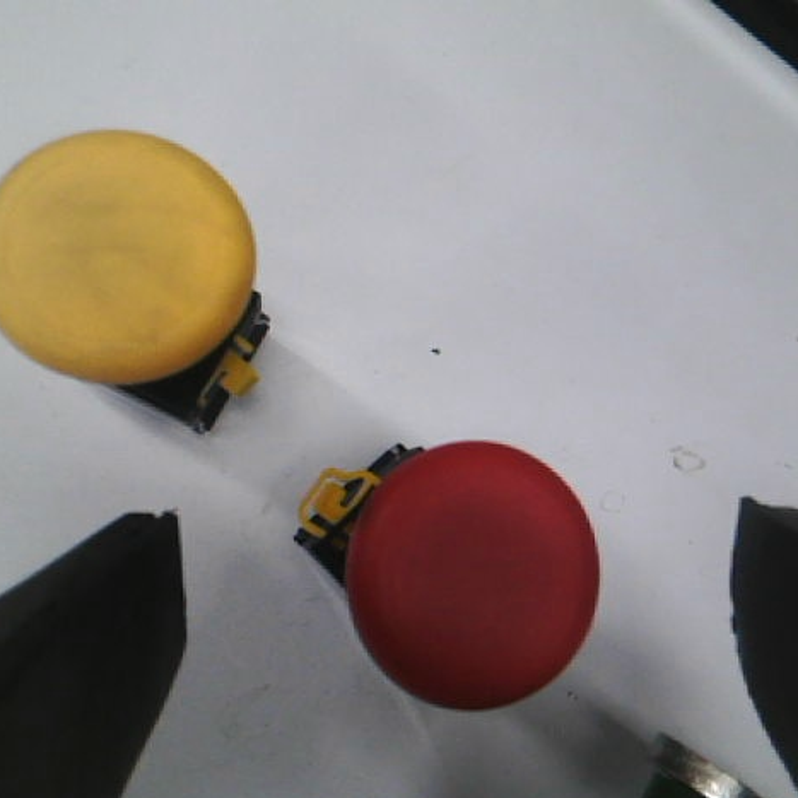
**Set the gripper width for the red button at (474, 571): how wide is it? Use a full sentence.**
Width-wise, the red button at (474, 571) comes in at 38 millimeters.

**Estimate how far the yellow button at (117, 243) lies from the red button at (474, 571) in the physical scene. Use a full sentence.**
The yellow button at (117, 243) lies at a distance from the red button at (474, 571) of about 70 millimeters.

